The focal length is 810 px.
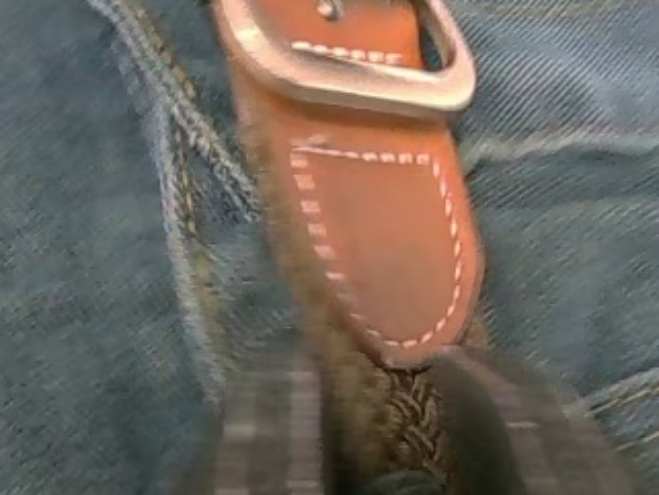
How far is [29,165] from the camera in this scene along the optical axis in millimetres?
115

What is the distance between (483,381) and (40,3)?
96 millimetres

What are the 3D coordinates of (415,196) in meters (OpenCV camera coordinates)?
(0.011, -0.006, 0.103)

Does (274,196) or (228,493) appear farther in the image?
(274,196)

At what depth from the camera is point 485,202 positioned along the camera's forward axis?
125 millimetres

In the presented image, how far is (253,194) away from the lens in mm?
116

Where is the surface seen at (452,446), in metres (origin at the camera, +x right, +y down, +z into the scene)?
(0.013, 0.021, 0.085)

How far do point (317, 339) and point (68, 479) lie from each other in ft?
0.115

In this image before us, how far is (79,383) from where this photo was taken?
0.102 metres

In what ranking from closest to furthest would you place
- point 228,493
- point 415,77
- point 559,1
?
point 228,493 → point 415,77 → point 559,1

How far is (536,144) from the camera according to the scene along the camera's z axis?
0.431ft

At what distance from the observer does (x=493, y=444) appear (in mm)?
72

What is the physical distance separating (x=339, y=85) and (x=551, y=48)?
0.062 metres

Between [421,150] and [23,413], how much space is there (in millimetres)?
60

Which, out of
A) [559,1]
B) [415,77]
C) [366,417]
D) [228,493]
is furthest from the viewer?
[559,1]

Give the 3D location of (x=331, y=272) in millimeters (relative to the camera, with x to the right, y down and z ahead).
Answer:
(0, 3, 92)

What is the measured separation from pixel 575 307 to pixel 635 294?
0.010 meters

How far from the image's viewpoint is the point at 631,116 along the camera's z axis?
141 millimetres

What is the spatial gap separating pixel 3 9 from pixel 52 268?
4.9 centimetres

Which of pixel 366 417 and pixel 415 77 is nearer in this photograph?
pixel 366 417

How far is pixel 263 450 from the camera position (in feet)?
0.224

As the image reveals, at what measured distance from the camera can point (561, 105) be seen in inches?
5.40

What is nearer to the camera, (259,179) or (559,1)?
(259,179)
